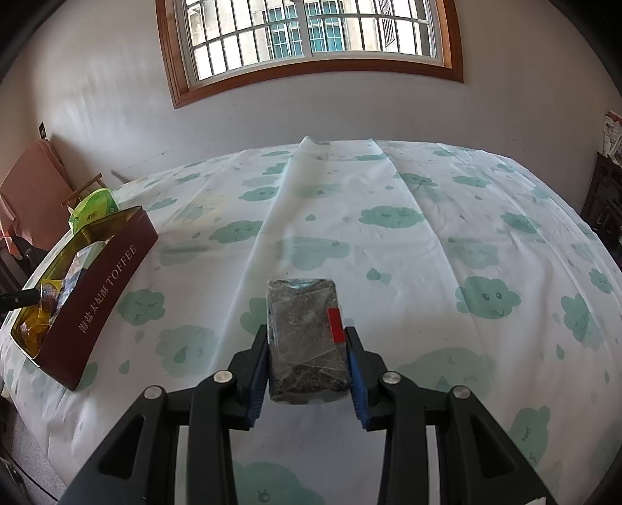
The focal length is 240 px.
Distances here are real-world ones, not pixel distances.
spatial distance the spot at pixel column 284, row 396 to the spot at pixel column 130, row 197: 0.634 metres
distance from camera to the spot at pixel column 285, row 396: 0.091 metres
the spot at pixel column 201, row 84 depth: 0.939 metres
point-to-point distance the spot at pixel column 289, row 135–the spot at pixel column 201, row 84: 0.622 metres
range to the spot at pixel column 130, row 197: 0.474 metres
